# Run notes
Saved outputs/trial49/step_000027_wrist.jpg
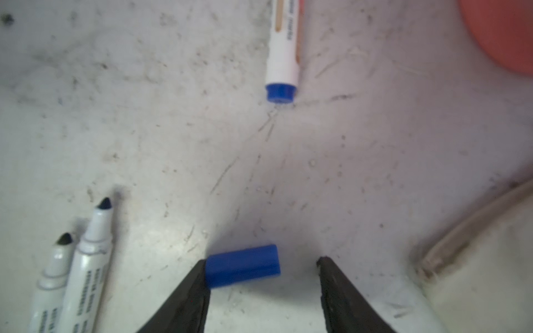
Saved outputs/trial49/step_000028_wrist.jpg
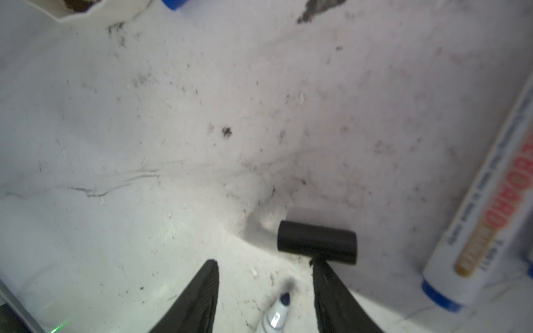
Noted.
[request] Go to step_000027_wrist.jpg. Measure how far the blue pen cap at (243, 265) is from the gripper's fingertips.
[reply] 1.3 centimeters
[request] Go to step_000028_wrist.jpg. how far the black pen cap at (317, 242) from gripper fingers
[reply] 3.2 centimeters
